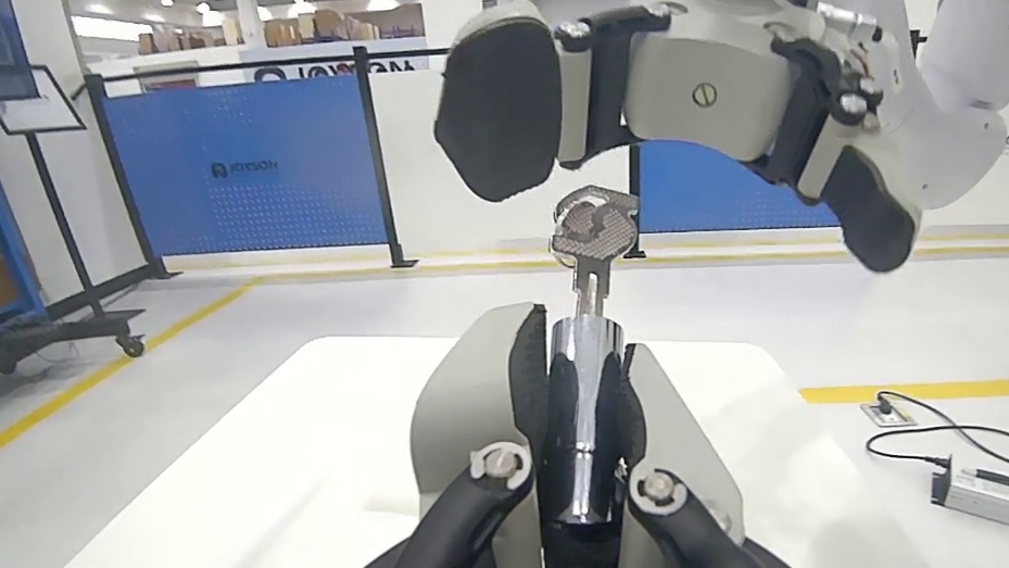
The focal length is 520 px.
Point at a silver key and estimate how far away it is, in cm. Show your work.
Pixel: (594, 221)
Edges: (551, 246), (622, 254)
Size in pixels = √((622 - 551)² + (254 - 246)²) = 71 px
True size ≈ 1.9 cm
Depth = focal length · true size / size in pixels = 520 · 1.9 / 71 = 13.9 cm
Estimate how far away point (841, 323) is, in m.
2.14
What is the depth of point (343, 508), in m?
0.35
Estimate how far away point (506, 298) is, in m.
2.56
